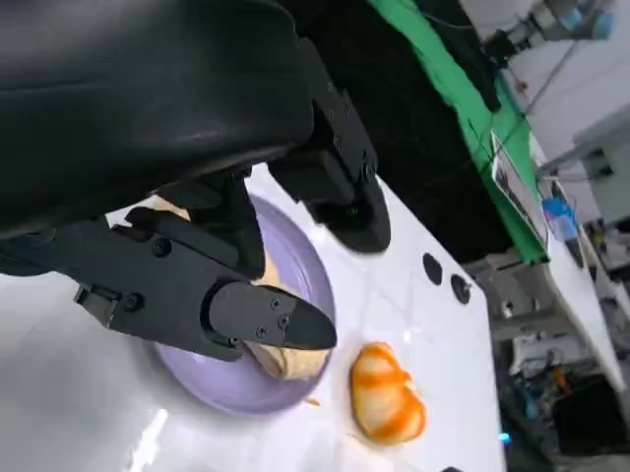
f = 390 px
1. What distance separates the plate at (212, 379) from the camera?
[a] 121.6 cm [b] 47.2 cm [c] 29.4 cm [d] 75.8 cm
c
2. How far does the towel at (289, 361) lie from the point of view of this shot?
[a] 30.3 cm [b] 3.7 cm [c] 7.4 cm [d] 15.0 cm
a
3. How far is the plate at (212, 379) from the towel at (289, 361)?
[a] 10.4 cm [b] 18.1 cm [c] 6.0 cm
c
